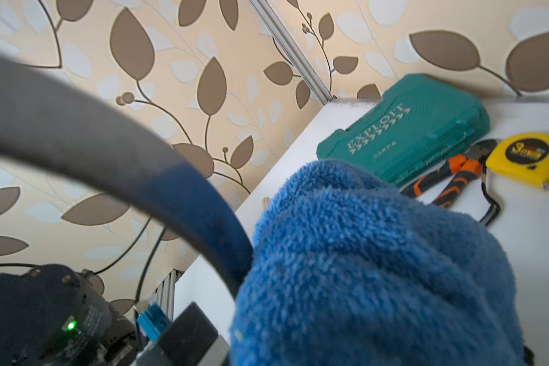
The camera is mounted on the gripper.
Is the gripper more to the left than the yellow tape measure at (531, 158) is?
yes
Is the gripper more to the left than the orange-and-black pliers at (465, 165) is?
yes
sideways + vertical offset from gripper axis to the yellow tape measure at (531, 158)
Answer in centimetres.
To center the yellow tape measure at (531, 158) on the tool axis, the gripper moves 26.7 centimetres right and 2.2 centimetres down.
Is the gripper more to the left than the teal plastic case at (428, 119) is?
yes
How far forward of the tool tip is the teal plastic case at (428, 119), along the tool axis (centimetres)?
The teal plastic case at (428, 119) is 27.1 centimetres ahead.
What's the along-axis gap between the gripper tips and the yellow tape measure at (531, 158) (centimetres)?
16.4 centimetres along the approach axis.
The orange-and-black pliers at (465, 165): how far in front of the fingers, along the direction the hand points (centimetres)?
Still 20.5 centimetres.
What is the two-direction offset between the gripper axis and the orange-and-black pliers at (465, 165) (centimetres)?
To line the gripper up with the orange-and-black pliers at (465, 165) in its own frame, it should move 23.3 centimetres right and 5.2 centimetres down.
